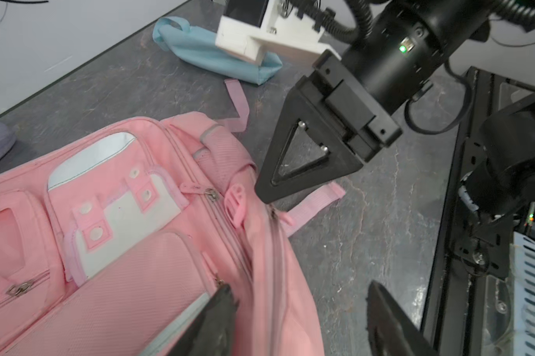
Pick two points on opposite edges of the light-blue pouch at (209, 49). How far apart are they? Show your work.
Physical size ≈ 23.8 cm
Opposite edges: (154, 28), (273, 74)
Size in the image = √((273 - 154)² + (74 - 28)²) = 128 px
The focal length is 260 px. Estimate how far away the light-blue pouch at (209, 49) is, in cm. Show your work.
Depth = focal length × physical size / size in the image = 260 × 23.8 / 128 = 48.3 cm
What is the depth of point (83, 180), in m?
0.308
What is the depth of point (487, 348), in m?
0.273
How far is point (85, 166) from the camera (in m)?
0.317
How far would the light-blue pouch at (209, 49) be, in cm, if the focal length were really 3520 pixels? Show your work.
Depth = focal length × physical size / size in the image = 3520 × 23.8 / 128 = 654.5 cm
